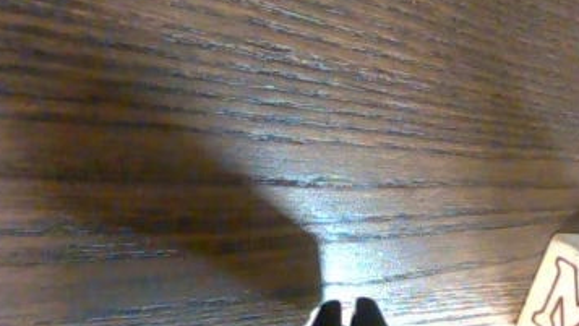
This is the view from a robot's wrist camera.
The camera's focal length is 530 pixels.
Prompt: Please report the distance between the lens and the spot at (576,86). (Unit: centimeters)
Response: 11.7 centimeters

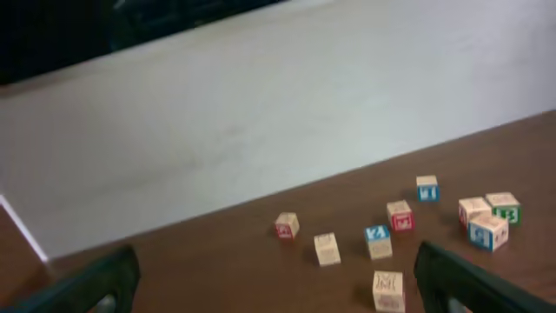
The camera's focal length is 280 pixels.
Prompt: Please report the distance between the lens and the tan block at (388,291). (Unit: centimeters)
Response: 30.1 centimeters

